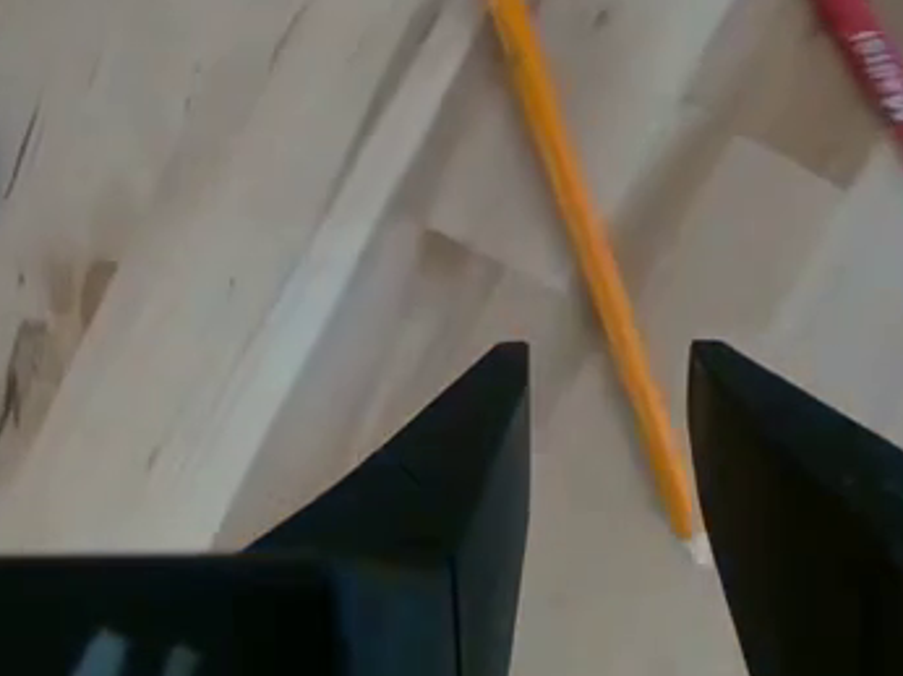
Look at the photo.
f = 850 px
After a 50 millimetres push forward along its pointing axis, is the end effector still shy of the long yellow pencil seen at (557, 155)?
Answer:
Yes
